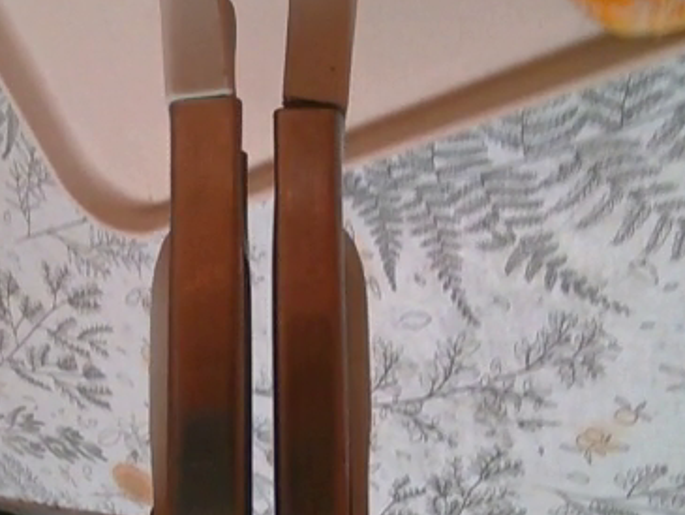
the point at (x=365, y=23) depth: 201 millimeters
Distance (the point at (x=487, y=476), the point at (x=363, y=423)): 194 millimeters
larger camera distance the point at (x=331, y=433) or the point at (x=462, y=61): the point at (x=462, y=61)
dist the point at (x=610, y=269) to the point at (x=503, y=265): 28 millimeters
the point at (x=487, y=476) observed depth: 259 millimeters
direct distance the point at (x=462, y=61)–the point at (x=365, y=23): 28 millimeters
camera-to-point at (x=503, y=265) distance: 220 millimeters
